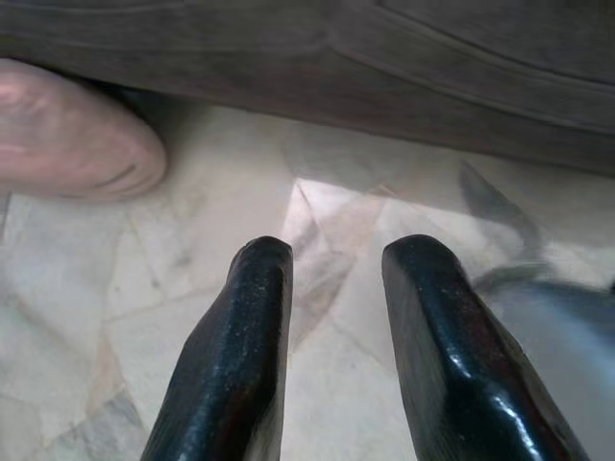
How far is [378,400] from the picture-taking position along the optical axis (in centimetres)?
62.6

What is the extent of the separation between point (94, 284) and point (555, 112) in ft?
2.597

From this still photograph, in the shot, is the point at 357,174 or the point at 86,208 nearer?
the point at 357,174

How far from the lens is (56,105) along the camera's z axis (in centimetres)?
41.8

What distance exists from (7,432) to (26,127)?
28.16 inches

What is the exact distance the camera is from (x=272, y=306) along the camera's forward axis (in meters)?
0.067

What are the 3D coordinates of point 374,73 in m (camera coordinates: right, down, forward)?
(0.045, -0.114, 0.282)

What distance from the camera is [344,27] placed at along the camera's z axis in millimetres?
260

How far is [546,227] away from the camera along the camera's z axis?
607 millimetres

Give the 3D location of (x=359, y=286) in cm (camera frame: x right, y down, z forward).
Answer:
(8.0, 9.6, 65.0)

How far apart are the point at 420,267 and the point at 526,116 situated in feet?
0.822

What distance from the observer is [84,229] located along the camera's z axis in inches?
30.12

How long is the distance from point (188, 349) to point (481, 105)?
27.8 cm

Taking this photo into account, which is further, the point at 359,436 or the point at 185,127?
the point at 185,127

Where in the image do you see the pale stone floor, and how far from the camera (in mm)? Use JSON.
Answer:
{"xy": [193, 289], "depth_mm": 700}

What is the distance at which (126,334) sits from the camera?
2.394 ft

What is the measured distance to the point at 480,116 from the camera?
0.952 feet

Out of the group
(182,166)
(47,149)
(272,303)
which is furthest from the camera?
(182,166)
